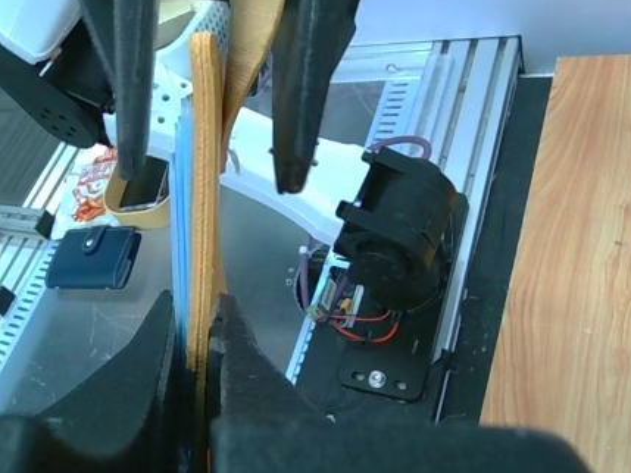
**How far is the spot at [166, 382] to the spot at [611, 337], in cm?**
approx 47.2 cm

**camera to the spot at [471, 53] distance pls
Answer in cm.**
Its depth is about 70.3 cm.

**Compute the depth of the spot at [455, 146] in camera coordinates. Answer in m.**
Around 0.641 m.

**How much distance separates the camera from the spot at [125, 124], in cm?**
12.4 cm.

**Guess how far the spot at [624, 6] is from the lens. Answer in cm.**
It's roughly 63.0 cm from the lens.

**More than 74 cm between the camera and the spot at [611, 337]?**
no

